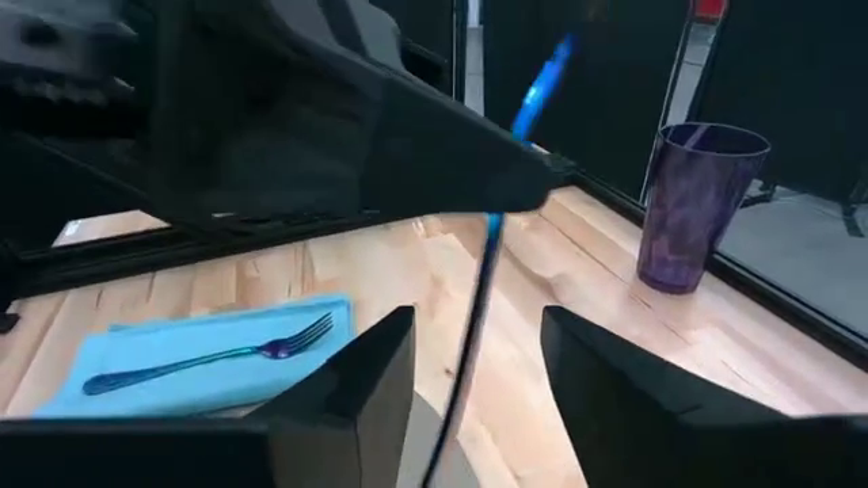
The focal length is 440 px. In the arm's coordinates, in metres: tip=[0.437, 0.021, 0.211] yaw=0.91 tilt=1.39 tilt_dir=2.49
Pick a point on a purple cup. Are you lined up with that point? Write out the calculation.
Purple cup: at (709, 155)
Going straight down, the gripper lands at: (479, 320)
Error right in the image ≈ 0.217 m
Error up in the image ≈ 0.271 m
Image right, in the arm's axes = (cos(yaw), sin(yaw)) = (cos(0.91), sin(0.91)) = (0.614, 0.790)
Image up, in the arm's axes = (-sin(yaw), cos(yaw)) = (-0.790, 0.614)
Move = error right · image right + error up · image up = 0.217 · (0.614, 0.790) + 0.271 · (-0.790, 0.614) = (-0.081, 0.338) m
Goal = tip + move = (0.437, 0.021) + (-0.081, 0.338) = (0.356, 0.359) m
Distance to move = √((-0.081)² + 0.338²) = 0.348 m
Lined up (within 0.02 m)? 0.348 ≥ 0.02, so no
